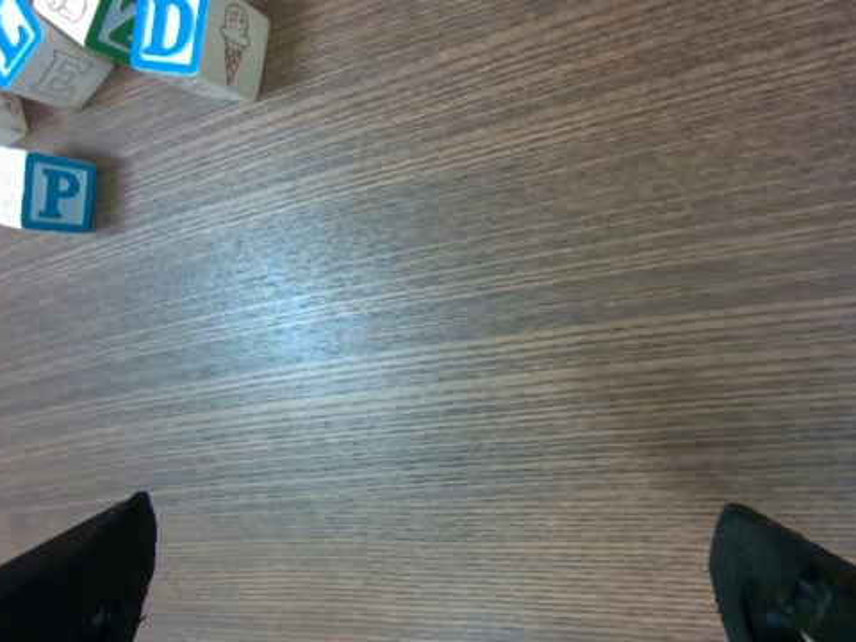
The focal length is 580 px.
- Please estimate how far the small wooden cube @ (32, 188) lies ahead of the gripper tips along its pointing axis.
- 14.7 cm
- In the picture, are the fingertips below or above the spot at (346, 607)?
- above
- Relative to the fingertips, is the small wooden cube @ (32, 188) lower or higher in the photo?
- higher
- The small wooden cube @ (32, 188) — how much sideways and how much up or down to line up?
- 15.4 cm left; 2.6 cm up
